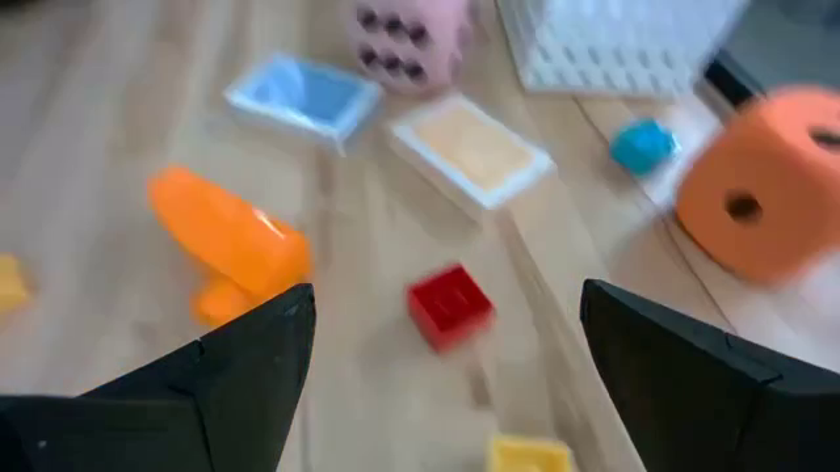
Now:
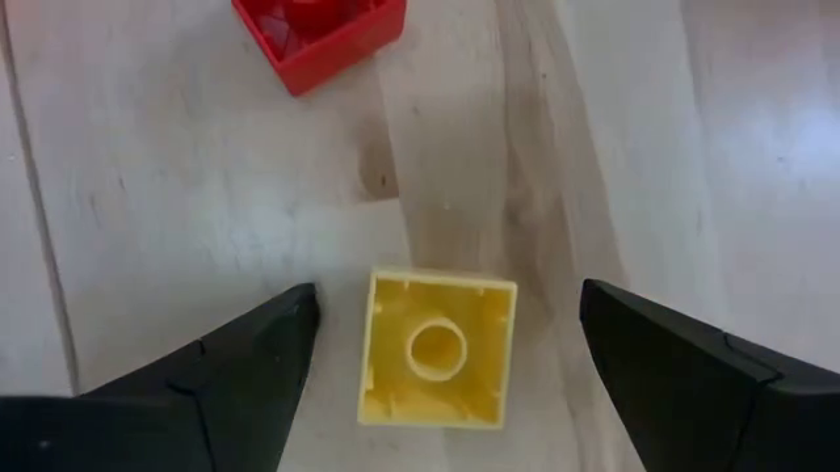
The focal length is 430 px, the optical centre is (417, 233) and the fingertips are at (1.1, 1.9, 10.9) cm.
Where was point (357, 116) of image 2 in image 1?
[467, 365]
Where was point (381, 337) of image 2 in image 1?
out of view
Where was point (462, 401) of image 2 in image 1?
out of view
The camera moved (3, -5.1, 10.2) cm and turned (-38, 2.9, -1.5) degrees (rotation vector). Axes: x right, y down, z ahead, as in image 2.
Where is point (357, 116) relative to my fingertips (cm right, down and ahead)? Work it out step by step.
In image 1: (467, 365)
Lens distortion: small
With the camera's turn undone = (467, 365) rotated by (38, -2.9, 1.5) degrees = (445, 70)
Disparity in x = 445 − 357 = 88 px
Pixels from centre = 445 − 417 = 28 px
Depth = (focal length × move right − pixels from centre × move ahead) / disparity = (430 × 3 − 28 × 10.2) / 88 = (1290 − 285.6) / 88 = 1004.4 / 88 = 11.4 cm
Right of the camera = (x − centre x) × depth / focal length = (357 − 417) × 11.4 / 430 = -1.6 cm
Down from the camera = (y − centre y) × depth / focal length = (116 − 233) × 11.4 / 430 = -3.1 cm
Offset = (right, down, depth) − fingertips = (-1.6, -3.1, 11.4) − (1.1, 1.9, 10.9) = (-2.7, -5.0, 0.5) cm
Between the fingers? no
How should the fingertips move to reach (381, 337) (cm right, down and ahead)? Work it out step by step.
In image 1: out of view, so can't triangulate
Depth ≈ 9.8 cm
Right of the camera = (x − centre x) × depth / focal length = (381 − 417) × 9.8 / 430 = -0.8 cm
Down from the camera = (y − centre y) × depth / focal length = (337 − 233) × 9.8 / 430 = 2.4 cm
Offset = (right, down, depth) − fingertips = (-0.8, 2.4, 9.8) − (1.1, 1.9, 10.9) = (-1.9, 0.5, -1.1) cm
Between the fingers? yes
